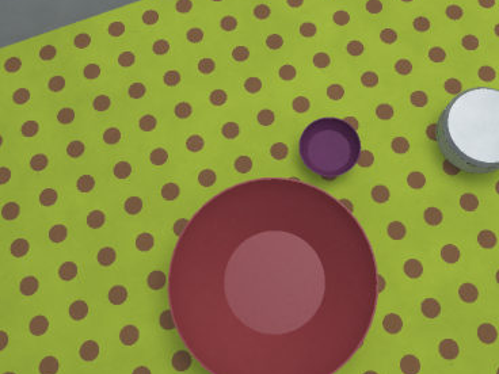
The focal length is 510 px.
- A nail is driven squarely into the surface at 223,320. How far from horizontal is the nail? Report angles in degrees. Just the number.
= 48
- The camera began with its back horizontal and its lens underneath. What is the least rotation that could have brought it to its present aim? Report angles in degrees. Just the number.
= 13
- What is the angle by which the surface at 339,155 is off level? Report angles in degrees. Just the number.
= 1
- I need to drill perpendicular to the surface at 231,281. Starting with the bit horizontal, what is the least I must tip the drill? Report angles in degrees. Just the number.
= 89
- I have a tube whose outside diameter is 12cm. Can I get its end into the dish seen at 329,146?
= Nope.
